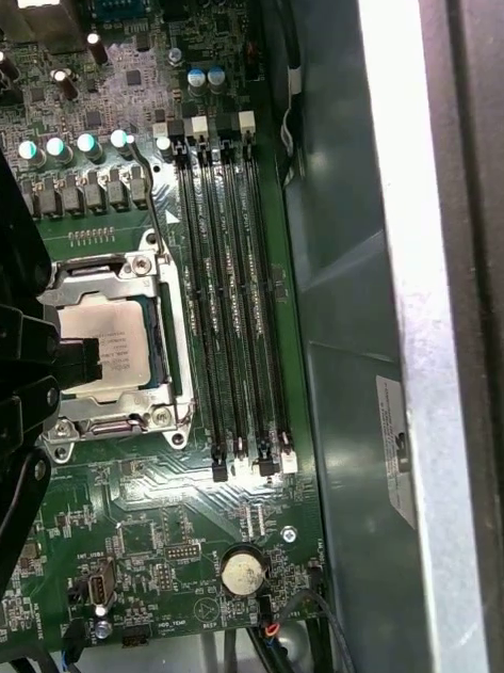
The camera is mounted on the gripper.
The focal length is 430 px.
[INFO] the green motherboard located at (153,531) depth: 20.1 cm
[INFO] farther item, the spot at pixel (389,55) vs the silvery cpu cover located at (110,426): the silvery cpu cover located at (110,426)
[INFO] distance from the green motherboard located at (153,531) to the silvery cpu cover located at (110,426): 5.6 cm
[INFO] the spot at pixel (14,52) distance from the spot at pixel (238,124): 11.2 cm
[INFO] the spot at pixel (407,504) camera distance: 8.7 cm
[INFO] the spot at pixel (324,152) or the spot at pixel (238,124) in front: the spot at pixel (324,152)
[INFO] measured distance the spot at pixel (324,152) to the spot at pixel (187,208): 8.2 cm
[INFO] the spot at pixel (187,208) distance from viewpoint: 19.5 cm
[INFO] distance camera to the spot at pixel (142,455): 19.9 cm
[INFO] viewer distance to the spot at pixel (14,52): 19.0 cm
